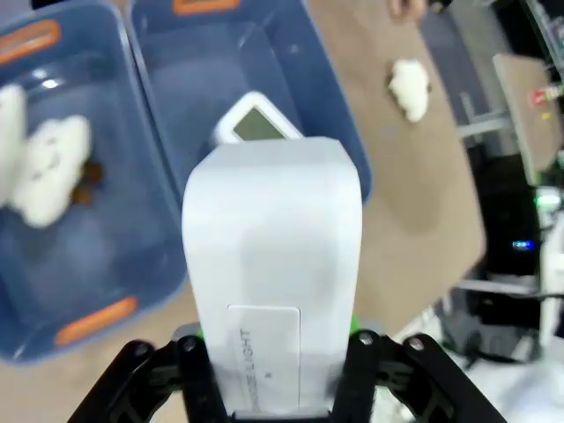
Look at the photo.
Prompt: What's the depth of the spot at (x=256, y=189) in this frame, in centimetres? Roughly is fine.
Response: 7 cm

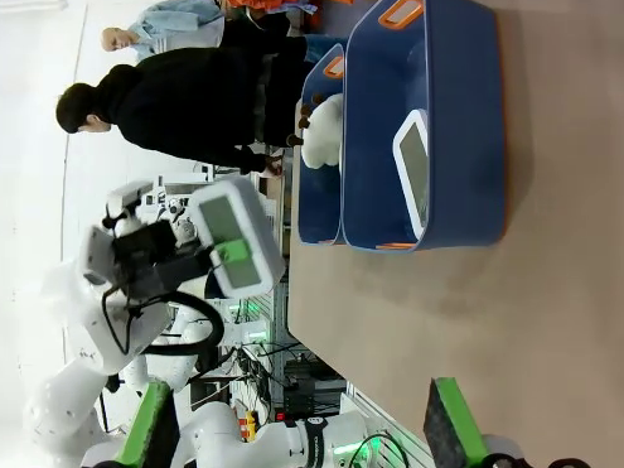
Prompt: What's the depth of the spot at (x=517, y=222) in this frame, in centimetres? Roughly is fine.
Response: 40 cm

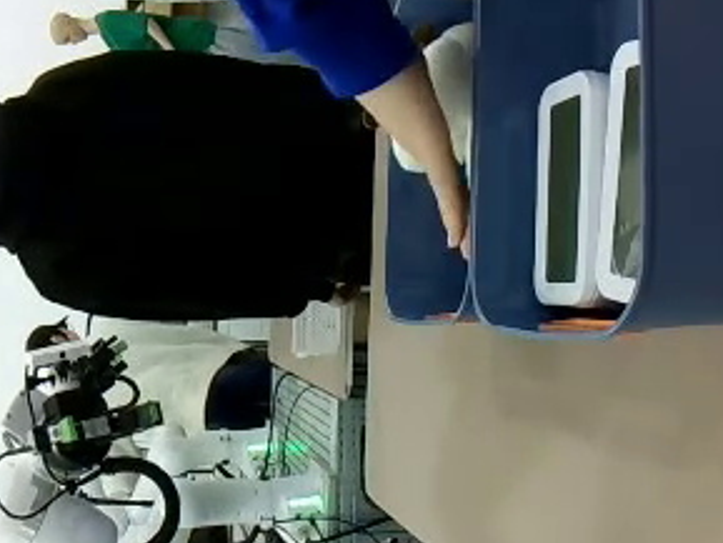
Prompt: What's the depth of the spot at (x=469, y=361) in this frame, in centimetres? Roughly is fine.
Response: 83 cm

